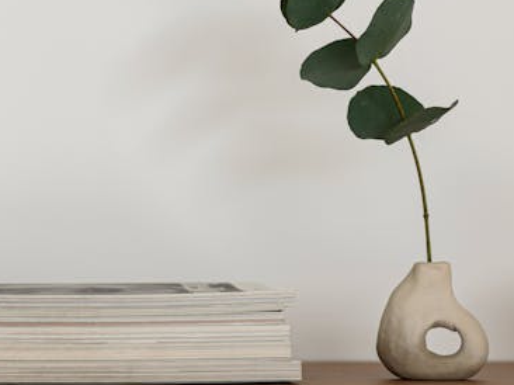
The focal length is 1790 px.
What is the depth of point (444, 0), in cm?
135.8
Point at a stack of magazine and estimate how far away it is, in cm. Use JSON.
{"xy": [70, 333], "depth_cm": 115.0}
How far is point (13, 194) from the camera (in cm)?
135.5
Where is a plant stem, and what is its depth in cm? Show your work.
Location: (410, 146)
Opposite edges: (334, 17), (430, 259)
Size in the image = √((430 − 334)² + (259 − 17)²) = 260 px
True size ≈ 17.7 cm
Distance from the camera = focal length × true size / size in the image = 1790 × 17.7 / 260 = 121.9 cm
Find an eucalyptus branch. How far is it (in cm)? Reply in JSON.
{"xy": [360, 59], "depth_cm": 119.9}
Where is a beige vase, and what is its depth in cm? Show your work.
Location: (422, 318)
Opposite edges: (410, 270), (445, 378)
Size in the image = √((445 − 410)² + (378 − 270)²) = 114 px
True size ≈ 7.6 cm
Distance from the camera = focal length × true size / size in the image = 1790 × 7.6 / 114 = 119.3 cm
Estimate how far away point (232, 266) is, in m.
1.35
